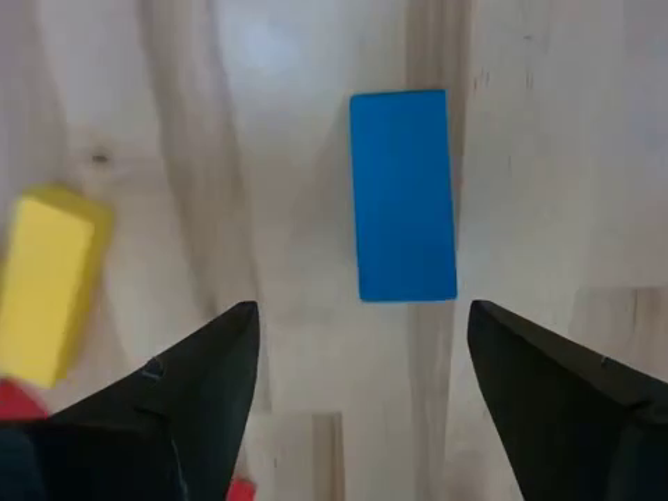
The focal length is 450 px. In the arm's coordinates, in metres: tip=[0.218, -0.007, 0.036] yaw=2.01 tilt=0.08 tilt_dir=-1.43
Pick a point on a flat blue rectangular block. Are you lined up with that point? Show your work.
Flat blue rectangular block: pixel (402, 195)
Spot straight below the gripper: (375, 291)
Offset right in the image ≈ 0.007 m
Offset up in the image ≈ 0.026 m
Image right, in the arm's axes = (cos(yaw), sin(yaw)) = (cos(2.01), sin(2.01)) = (-0.425, 0.905)
Image up, in the arm's axes = (-sin(yaw), cos(yaw)) = (-0.905, -0.425)
Move = offset right × image right + offset up × image up = 0.007 × (-0.425, 0.905) + 0.026 × (-0.905, -0.425) = (-0.027, -0.005) m
Target = tip + move = (0.218, -0.007) + (-0.027, -0.005) = (0.191, -0.012) m
Length of the move = √((-0.027)² + (-0.005)²) = 0.027 m
Lined up (within 0.02 m)? 0.027 ≥ 0.02, so no
